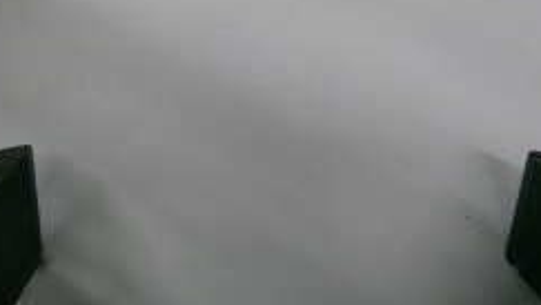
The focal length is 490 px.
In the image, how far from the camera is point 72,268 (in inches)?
3.33

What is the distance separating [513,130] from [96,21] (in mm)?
103

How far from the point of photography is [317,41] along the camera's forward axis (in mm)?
120

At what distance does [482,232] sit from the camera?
4.09 inches

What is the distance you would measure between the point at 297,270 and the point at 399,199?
27 mm

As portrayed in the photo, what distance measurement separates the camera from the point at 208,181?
104mm

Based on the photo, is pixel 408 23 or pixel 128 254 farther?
pixel 408 23

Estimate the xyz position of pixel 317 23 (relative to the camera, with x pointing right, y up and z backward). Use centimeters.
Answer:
(1.2, 3.3, -12.2)

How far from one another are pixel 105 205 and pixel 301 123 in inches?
1.84

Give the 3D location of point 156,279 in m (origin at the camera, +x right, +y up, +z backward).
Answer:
(-0.023, -0.025, -0.096)

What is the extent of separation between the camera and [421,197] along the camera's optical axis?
10.6 centimetres

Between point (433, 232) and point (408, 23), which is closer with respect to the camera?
point (433, 232)

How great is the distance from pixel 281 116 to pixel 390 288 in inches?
1.66

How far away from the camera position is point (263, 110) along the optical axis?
0.365 ft

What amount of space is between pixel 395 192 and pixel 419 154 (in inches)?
0.43

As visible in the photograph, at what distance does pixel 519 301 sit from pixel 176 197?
70 millimetres

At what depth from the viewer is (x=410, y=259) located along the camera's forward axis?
101 mm

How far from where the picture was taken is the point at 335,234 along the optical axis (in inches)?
4.00

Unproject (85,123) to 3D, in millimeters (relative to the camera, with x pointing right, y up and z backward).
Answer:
(-43, 7, -108)

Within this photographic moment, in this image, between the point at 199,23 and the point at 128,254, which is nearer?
the point at 128,254

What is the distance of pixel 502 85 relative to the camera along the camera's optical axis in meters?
0.12
